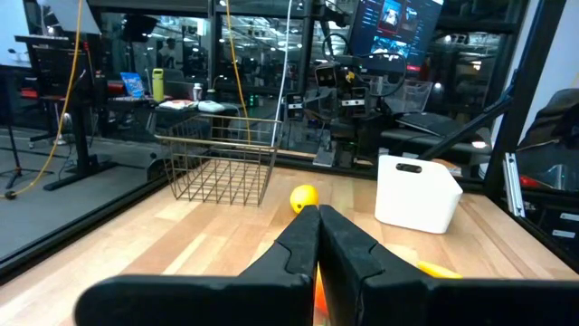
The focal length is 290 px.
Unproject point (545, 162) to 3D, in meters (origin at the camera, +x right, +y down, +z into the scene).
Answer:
(0.975, -0.015, 1.112)

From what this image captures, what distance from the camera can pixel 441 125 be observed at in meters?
1.083

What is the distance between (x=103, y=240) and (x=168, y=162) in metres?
0.269

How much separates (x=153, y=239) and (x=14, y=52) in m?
3.506

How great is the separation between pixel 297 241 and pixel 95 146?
4131 mm

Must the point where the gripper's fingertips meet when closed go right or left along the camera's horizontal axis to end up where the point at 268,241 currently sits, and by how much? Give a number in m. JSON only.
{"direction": "left", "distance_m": 0.046}

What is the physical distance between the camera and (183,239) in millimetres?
432

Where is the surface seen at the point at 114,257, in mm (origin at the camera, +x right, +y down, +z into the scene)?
(-232, 119, 379)

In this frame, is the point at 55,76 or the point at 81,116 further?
the point at 81,116

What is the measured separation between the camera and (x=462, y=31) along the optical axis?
2.592 m

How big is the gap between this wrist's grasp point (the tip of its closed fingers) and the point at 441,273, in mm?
348

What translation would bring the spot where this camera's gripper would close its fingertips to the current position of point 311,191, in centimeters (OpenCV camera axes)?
(2.5, 2.6, 41.8)

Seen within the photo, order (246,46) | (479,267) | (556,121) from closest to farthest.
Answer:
(479,267) → (556,121) → (246,46)

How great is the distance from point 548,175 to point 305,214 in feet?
4.287

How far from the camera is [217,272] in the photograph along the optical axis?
370 mm

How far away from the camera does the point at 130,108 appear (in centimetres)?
203.9

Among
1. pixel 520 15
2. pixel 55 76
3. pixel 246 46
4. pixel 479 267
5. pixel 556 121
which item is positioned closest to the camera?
pixel 479 267

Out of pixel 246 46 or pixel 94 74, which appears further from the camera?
pixel 246 46

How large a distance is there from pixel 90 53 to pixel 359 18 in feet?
6.360

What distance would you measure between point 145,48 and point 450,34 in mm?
3217

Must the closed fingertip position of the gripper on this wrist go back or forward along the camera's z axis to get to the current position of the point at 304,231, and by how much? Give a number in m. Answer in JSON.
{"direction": "back", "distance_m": 0.028}

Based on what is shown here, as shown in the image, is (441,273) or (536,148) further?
(536,148)

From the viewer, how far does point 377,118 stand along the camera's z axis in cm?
105.9

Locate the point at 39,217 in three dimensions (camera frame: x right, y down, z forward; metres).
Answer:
(-1.701, 0.345, 1.948)

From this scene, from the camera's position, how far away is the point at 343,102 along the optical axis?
23.14 inches

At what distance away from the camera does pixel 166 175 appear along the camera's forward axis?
624mm

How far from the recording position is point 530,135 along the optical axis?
1.240 meters
